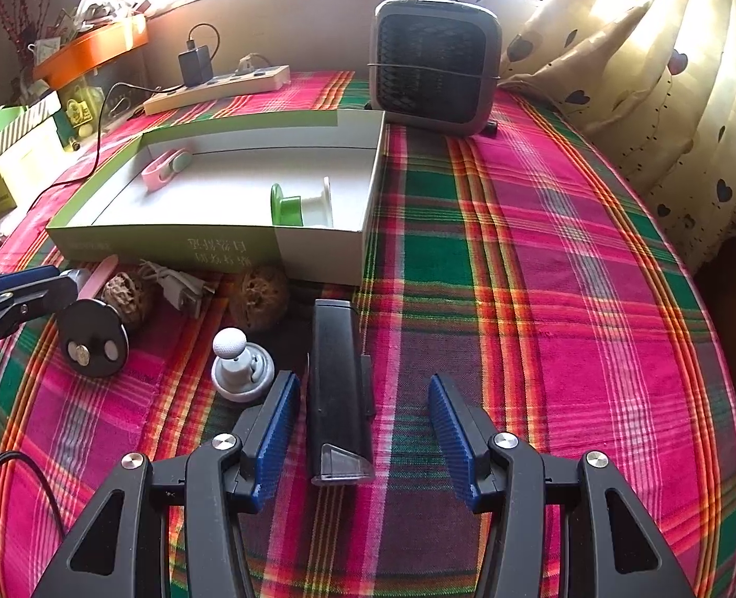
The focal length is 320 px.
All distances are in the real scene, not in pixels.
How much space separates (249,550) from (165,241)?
0.15 metres

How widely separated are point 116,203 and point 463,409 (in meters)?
0.30

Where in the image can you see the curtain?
(678, 77)

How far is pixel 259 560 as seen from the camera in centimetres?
8.2

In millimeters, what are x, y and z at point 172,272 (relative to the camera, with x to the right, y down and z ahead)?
(-99, -14, 141)

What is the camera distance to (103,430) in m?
0.10

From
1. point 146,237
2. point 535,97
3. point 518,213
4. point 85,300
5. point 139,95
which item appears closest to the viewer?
point 85,300

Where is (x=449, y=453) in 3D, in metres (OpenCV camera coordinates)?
(0.025, 0.046, 0.086)

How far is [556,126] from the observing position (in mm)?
336

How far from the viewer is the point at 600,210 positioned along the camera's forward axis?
8.36 inches

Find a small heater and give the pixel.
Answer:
(434, 69)

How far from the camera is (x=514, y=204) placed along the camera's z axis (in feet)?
0.68

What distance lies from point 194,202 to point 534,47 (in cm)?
52.0

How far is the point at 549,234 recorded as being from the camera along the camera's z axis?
0.609 feet

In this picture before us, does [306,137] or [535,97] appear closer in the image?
[306,137]

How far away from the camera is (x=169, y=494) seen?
59mm

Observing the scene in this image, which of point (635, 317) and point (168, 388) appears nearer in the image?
point (168, 388)

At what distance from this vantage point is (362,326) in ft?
0.47

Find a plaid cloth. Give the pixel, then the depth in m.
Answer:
(546, 260), 0.171 m

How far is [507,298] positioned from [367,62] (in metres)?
0.52
